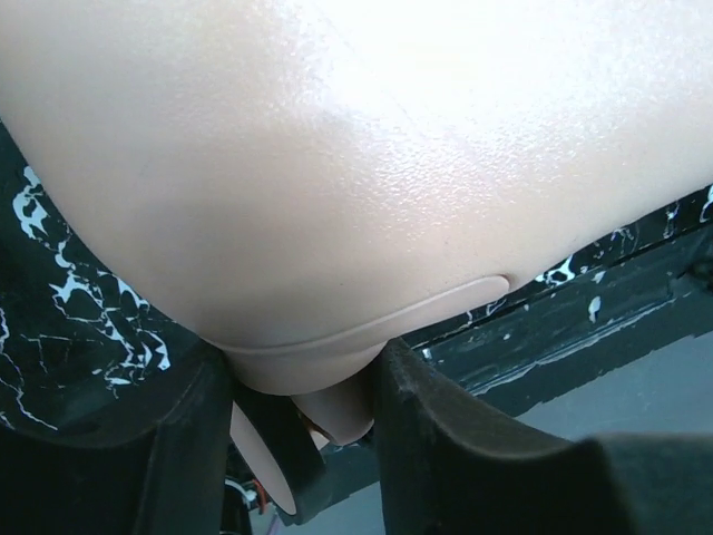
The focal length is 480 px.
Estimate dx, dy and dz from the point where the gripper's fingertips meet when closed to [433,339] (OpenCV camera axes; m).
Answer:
(0.080, 0.040, 0.255)

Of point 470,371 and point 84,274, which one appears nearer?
point 84,274

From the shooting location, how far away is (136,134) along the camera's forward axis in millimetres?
77

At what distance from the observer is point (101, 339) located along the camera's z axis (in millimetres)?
303

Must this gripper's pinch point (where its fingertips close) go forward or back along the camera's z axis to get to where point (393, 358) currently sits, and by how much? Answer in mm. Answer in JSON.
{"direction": "back", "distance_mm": 33}

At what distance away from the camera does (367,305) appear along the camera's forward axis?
9.9 centimetres

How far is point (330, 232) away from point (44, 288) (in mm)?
267

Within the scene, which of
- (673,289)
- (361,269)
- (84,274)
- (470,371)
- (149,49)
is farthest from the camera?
(673,289)

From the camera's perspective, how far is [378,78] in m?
0.08

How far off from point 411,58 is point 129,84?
45 mm

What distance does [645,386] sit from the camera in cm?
52.8

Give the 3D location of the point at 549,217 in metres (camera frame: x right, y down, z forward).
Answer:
(0.040, -0.010, 0.105)

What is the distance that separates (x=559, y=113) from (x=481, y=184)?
0.02 m

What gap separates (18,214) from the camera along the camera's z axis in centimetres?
25.8

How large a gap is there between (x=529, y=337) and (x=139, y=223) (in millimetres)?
411

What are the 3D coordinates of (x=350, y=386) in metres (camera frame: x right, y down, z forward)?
(-0.002, 0.031, 0.126)

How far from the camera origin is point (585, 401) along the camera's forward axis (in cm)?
50.4

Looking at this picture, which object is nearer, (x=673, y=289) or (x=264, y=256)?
(x=264, y=256)

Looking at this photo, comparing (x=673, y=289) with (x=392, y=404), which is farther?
(x=673, y=289)

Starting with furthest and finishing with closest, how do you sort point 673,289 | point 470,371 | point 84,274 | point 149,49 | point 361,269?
point 673,289 → point 470,371 → point 84,274 → point 361,269 → point 149,49

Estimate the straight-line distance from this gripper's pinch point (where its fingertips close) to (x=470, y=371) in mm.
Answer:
318

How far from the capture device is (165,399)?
8.9 centimetres

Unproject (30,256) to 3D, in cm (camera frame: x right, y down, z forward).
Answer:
(-19.5, -0.6, 26.9)

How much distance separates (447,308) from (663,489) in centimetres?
7.0

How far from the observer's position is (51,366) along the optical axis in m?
0.30

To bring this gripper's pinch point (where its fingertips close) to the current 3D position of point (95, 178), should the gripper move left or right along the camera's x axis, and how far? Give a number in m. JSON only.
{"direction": "left", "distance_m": 0.031}

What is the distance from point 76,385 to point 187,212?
0.953 ft
